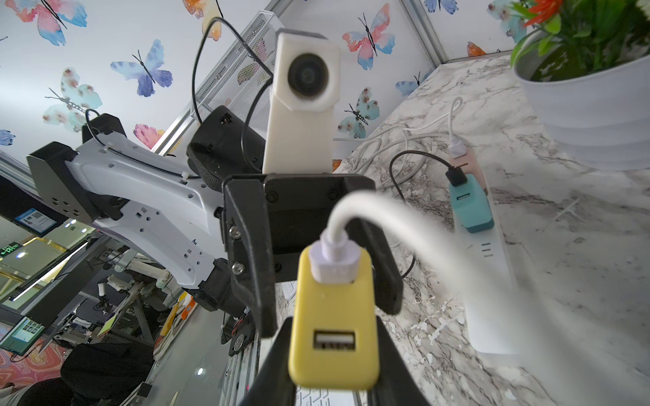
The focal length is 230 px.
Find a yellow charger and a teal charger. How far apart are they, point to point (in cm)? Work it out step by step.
Yellow charger: at (335, 348), depth ~ 6.4 cm
Teal charger: at (470, 205), depth ~ 22.5 cm
Difference across the image ~ 14.5 cm
Depth difference = 22.5 - 6.4 = 16.1 cm
Straight-line distance = sqrt(difference across the image**2 + depth difference**2) = sqrt(14.5**2 + 16.1**2) = 21.7 cm
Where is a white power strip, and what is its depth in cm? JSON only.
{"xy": [486, 244], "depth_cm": 23.2}
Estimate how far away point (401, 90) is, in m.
0.720
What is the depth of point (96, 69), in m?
0.574
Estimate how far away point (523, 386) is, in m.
0.174
